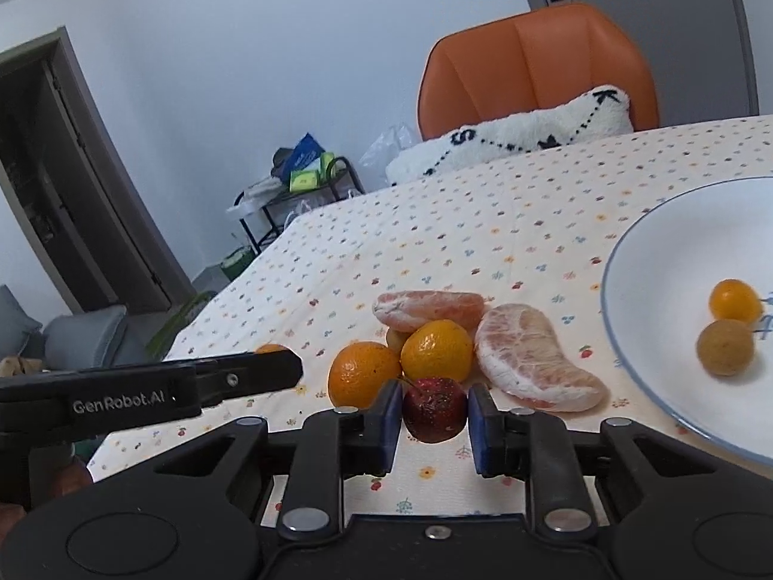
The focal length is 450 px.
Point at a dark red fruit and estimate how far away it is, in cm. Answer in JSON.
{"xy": [434, 409], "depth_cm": 12.5}
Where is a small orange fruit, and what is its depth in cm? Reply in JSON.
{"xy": [736, 299], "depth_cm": 17.6}
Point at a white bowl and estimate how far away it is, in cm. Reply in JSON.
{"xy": [635, 368], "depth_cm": 15.5}
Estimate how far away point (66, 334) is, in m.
1.308
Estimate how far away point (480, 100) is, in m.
0.860
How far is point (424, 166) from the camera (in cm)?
80.2
